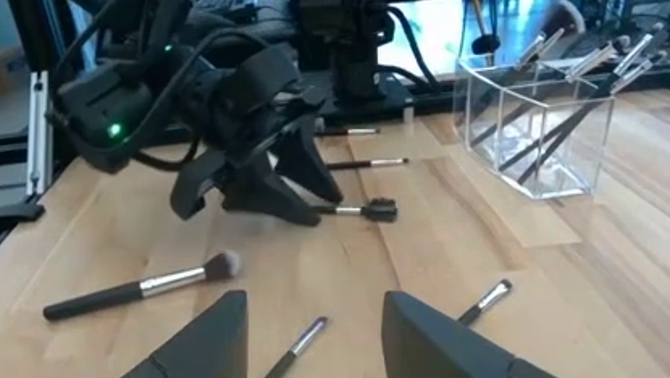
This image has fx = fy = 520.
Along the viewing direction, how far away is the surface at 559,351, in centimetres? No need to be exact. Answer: I'd estimate 29 centimetres.
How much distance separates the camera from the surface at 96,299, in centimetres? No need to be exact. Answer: Estimated at 34 centimetres.
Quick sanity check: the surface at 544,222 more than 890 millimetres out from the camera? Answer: no
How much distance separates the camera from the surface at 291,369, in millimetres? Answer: I'd estimate 287 millimetres.
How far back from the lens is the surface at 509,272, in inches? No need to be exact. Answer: Approximately 14 inches.
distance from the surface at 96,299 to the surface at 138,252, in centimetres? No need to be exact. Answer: Roughly 7 centimetres.
